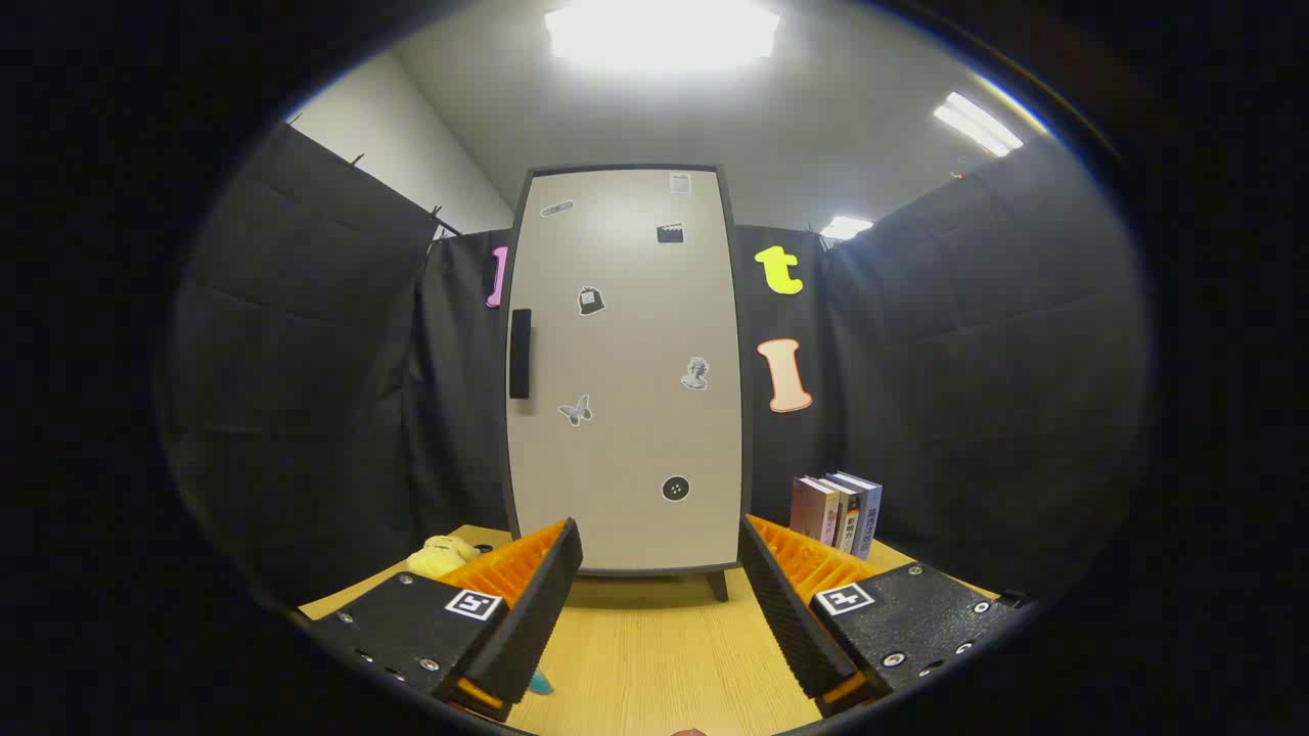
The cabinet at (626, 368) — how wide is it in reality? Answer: roughly 33.8 centimetres
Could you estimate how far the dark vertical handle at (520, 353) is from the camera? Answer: That's 44.8 centimetres.
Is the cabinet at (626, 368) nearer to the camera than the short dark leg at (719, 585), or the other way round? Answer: That would be the cabinet.
